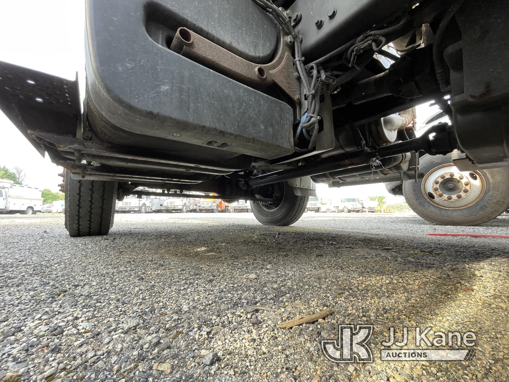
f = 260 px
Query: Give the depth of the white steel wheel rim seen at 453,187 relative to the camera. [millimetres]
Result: Roughly 2190 millimetres.
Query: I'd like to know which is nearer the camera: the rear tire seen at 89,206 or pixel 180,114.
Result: Closer: pixel 180,114
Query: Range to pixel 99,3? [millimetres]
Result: That's 713 millimetres.
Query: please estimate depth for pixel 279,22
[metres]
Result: 0.937 metres, roughly.
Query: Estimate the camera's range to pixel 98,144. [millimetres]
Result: 959 millimetres from the camera.
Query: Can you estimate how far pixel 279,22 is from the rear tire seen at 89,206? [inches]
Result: It's about 58.6 inches.
